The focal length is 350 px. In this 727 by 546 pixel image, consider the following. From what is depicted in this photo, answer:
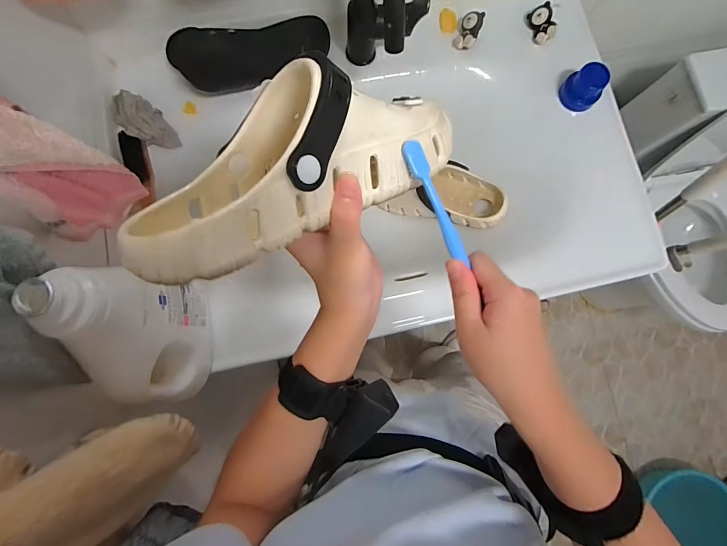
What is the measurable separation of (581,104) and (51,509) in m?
0.792

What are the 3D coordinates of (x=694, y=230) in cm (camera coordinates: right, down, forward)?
(104.3, -13.5, 110.6)

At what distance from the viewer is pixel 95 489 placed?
0.268 metres

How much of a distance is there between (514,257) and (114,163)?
633mm

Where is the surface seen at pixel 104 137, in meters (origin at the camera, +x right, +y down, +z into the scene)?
(-0.372, -0.194, 0.504)

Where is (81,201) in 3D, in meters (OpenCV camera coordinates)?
(-0.312, -0.079, 0.389)

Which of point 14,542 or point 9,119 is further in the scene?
point 9,119

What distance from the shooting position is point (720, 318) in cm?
97.1

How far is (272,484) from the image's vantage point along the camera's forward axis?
0.285m

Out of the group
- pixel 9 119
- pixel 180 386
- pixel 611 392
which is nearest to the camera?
pixel 9 119

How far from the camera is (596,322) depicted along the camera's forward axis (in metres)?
1.353

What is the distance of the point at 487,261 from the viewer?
0.841ft

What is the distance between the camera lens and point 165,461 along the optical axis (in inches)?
13.79

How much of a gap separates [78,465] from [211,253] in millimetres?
220

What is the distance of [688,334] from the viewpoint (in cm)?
137.0

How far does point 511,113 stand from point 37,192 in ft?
2.218

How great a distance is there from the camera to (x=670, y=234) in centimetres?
117.1

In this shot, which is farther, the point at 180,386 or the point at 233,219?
the point at 180,386

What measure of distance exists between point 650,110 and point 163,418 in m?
1.175

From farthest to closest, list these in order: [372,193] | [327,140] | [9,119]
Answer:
[9,119]
[372,193]
[327,140]

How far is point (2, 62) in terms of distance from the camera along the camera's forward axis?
374 millimetres

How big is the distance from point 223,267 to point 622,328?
1.606m

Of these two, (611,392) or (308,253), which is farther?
(611,392)
